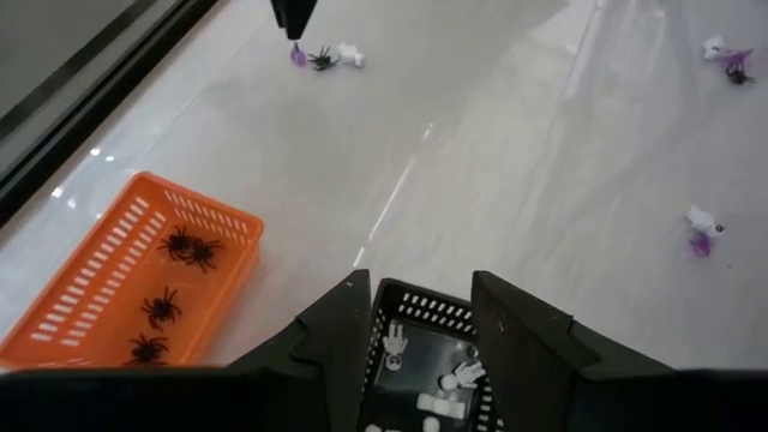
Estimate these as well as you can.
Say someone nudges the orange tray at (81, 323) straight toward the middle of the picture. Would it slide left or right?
right
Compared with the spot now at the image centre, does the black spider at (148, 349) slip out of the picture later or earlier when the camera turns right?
earlier
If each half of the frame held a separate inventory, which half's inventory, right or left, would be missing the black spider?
right
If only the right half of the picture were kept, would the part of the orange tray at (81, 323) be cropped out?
yes
